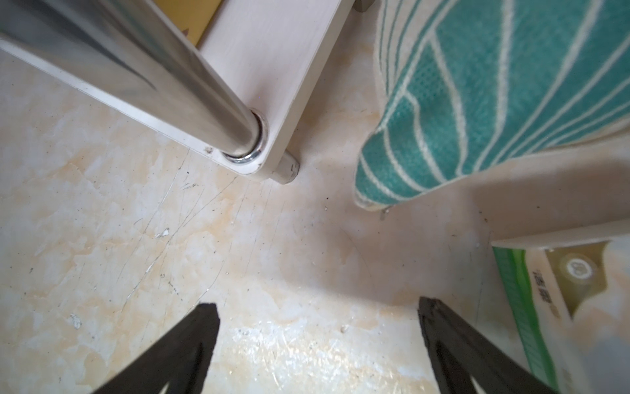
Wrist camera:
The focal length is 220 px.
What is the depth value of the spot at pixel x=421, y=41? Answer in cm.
Roughly 6.1 centimetres
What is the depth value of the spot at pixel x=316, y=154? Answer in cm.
Roughly 18.4 centimetres
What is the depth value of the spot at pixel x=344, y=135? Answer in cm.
Roughly 18.1 centimetres
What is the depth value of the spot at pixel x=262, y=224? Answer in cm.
Roughly 18.4 centimetres
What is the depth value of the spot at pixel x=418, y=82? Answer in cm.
Roughly 6.6 centimetres
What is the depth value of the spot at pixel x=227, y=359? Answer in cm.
Roughly 17.1 centimetres
